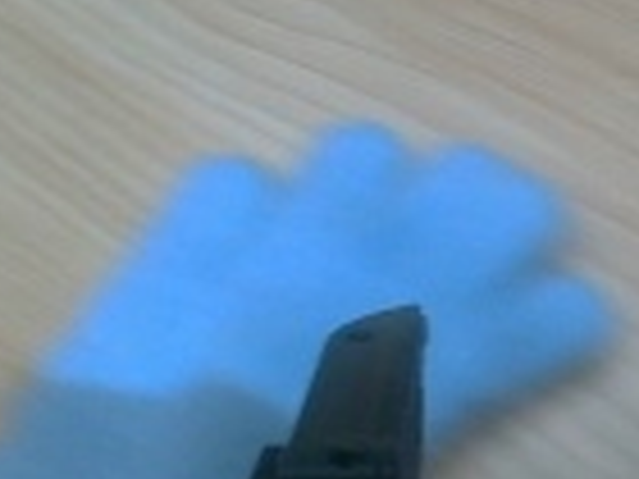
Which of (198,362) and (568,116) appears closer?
(198,362)

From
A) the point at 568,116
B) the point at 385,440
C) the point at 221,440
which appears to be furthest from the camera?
the point at 568,116

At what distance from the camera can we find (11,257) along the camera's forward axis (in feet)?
0.69

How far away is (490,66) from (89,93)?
9.0 cm

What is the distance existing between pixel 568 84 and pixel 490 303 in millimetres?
64

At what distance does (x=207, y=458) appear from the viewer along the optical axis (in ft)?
0.58

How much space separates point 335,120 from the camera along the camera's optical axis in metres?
0.22

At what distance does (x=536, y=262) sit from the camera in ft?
0.63

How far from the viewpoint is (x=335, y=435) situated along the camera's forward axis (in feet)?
0.26

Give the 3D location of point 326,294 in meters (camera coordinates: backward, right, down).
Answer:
(-0.194, 0.002, 0.011)

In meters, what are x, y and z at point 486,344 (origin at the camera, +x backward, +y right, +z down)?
(-0.179, 0.031, 0.019)

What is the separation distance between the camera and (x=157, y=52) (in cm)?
24.1

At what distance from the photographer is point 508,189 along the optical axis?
0.668ft

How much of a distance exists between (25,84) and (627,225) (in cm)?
13.8

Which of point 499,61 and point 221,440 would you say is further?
point 499,61

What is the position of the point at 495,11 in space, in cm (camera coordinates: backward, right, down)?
(-23.7, 4.2, -5.3)

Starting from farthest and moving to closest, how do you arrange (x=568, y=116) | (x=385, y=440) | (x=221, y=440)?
(x=568, y=116) > (x=221, y=440) > (x=385, y=440)

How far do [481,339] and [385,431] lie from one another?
0.335 feet

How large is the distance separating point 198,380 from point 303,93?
75 millimetres

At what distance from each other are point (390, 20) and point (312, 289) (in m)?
0.08

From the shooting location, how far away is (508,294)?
0.18 m

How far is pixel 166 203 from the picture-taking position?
0.21 meters

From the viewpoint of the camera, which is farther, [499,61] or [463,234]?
[499,61]
